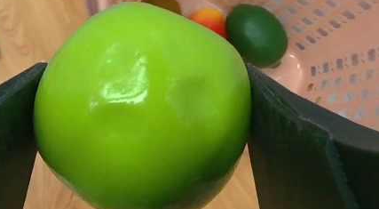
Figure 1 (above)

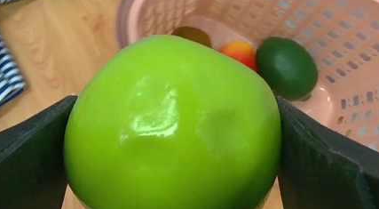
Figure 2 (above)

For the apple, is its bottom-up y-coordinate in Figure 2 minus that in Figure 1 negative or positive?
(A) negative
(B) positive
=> (A)
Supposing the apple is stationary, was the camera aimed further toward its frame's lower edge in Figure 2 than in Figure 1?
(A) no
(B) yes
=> (A)
